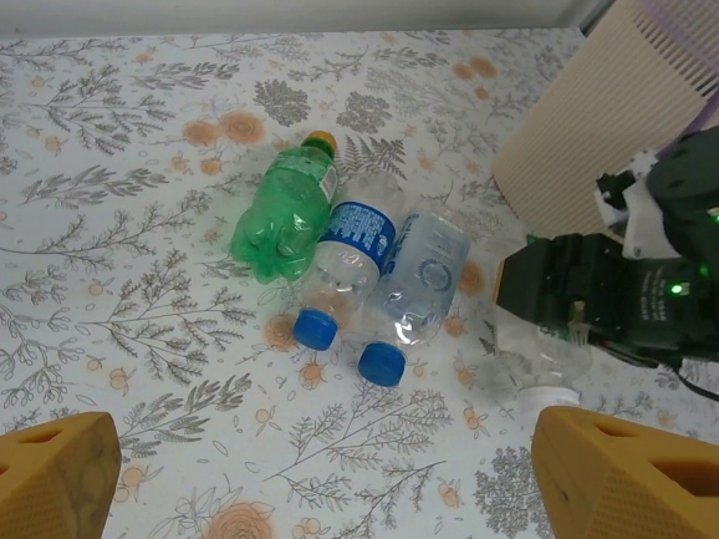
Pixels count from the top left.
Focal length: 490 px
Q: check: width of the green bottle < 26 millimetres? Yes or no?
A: No.
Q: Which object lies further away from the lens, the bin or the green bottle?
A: bin
